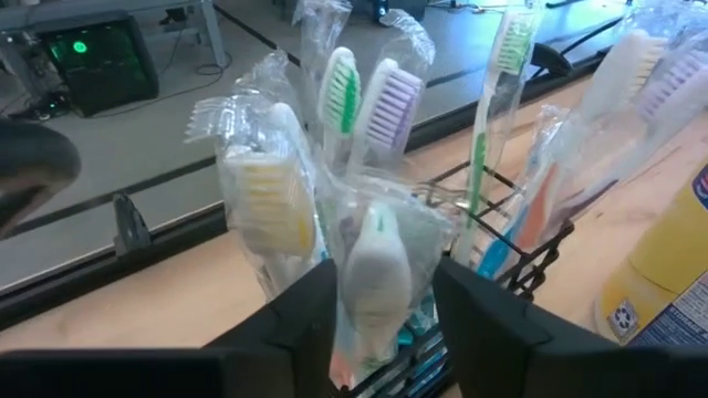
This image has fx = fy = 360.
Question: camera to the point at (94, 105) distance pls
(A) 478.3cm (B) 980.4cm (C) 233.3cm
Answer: (C)

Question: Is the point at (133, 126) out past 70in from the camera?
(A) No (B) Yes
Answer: (B)

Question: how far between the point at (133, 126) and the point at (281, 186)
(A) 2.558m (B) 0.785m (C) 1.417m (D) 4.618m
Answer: (A)

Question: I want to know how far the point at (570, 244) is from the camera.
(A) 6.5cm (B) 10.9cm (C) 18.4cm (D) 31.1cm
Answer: (D)

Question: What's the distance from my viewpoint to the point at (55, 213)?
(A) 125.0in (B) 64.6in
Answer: (B)

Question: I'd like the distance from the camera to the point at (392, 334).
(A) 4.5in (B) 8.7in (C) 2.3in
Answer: (A)

